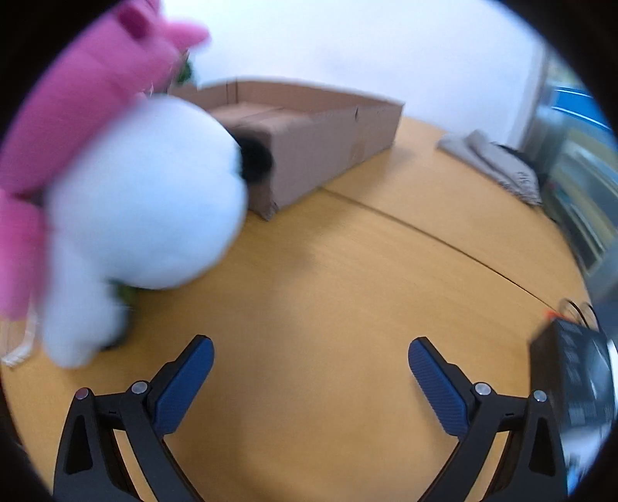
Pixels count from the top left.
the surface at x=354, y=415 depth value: 11.7 cm
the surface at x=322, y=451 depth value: 10.1 cm
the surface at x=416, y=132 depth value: 57.8 cm
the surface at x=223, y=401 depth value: 11.7 cm
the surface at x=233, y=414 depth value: 11.2 cm
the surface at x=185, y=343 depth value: 14.0 cm
